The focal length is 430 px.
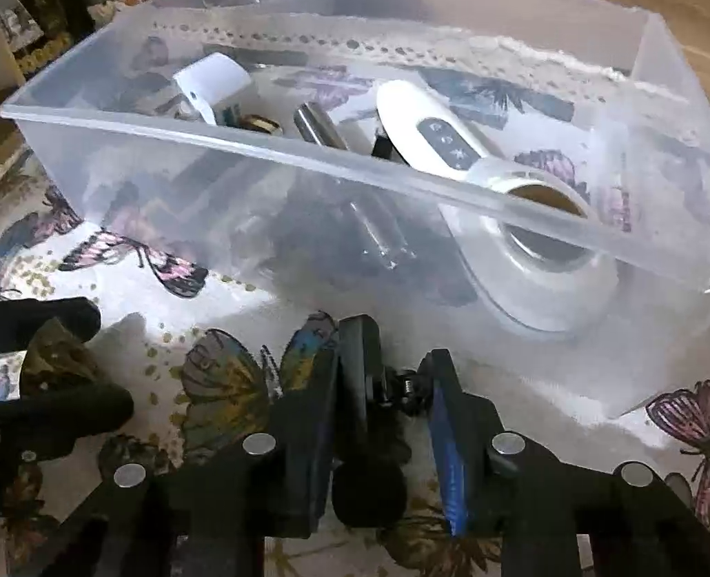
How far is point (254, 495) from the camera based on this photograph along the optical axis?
0.070m

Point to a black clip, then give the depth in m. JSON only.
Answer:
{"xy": [361, 421], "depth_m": 0.109}

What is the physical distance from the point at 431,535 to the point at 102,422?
0.335 feet

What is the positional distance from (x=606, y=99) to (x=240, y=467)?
256 mm

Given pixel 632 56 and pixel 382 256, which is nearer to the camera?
pixel 382 256

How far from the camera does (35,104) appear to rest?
0.134 meters

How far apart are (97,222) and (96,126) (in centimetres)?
9.3

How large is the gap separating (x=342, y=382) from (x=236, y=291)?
60mm

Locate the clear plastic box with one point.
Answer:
(252, 142)

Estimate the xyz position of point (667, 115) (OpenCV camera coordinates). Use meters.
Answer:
(0.114, -0.062, 0.115)

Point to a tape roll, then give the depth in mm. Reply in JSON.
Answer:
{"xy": [549, 280], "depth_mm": 82}

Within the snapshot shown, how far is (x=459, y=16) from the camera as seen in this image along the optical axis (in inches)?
7.63

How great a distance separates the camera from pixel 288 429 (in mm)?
88

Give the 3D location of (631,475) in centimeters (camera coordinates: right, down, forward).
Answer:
(5.3, 3.8, 6.5)

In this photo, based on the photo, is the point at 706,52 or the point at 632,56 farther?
the point at 706,52

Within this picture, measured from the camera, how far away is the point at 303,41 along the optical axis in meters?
0.245

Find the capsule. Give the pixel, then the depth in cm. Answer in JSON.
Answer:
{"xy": [59, 352], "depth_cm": 11.0}

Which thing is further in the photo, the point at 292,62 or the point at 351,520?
the point at 292,62

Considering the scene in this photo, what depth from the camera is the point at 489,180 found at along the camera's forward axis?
0.417 ft

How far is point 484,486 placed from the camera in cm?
7.2

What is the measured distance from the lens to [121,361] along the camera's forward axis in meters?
0.140
